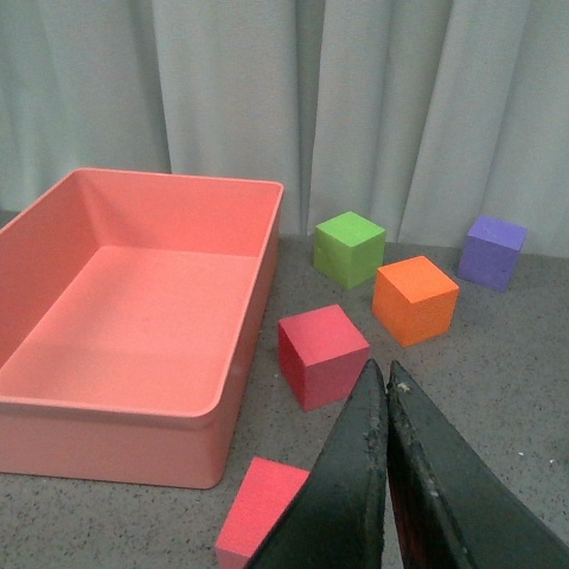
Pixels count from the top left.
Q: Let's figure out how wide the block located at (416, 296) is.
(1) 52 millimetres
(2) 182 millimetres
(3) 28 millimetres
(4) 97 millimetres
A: (4) 97 millimetres
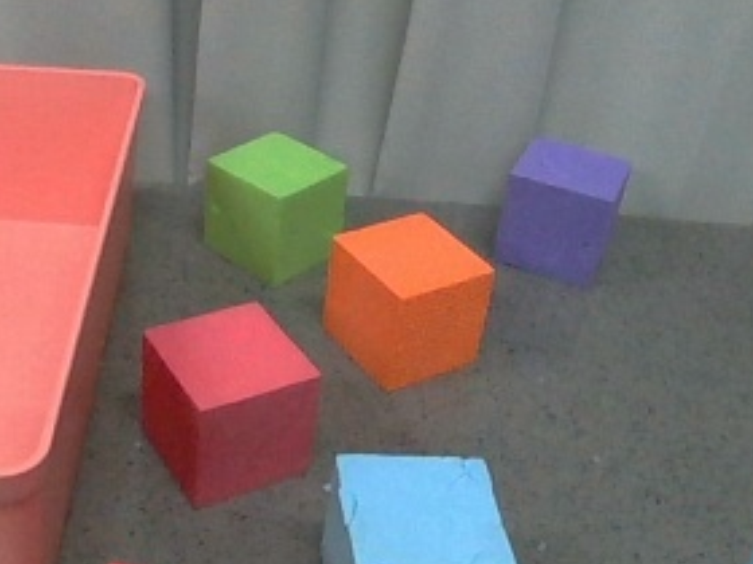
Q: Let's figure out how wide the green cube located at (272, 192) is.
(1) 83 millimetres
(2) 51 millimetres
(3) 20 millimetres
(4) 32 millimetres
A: (1) 83 millimetres
